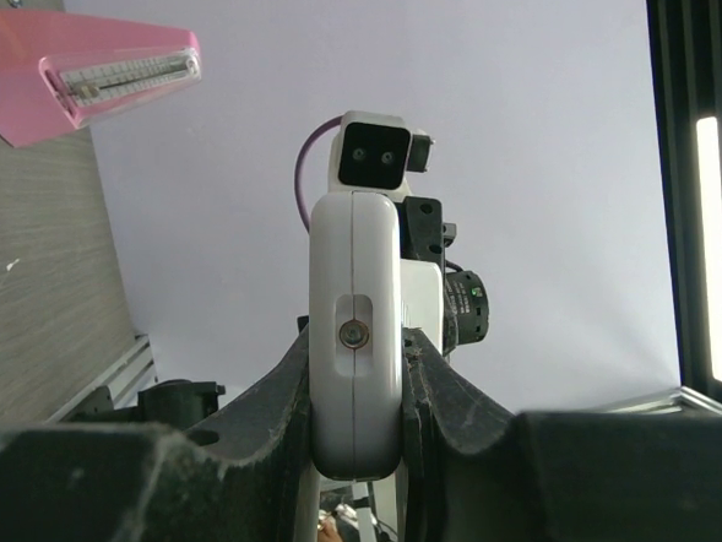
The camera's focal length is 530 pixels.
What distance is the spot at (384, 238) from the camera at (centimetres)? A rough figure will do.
10 centimeters.

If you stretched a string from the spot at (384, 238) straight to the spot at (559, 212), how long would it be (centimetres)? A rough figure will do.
88 centimeters.

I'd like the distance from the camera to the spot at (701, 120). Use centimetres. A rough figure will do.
217 centimeters.

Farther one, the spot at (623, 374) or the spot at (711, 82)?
The spot at (711, 82).

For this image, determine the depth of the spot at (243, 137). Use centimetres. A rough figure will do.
83 centimeters.

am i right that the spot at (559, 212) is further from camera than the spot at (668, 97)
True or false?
False.

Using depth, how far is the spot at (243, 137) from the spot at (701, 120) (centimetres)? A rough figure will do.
215 centimeters.

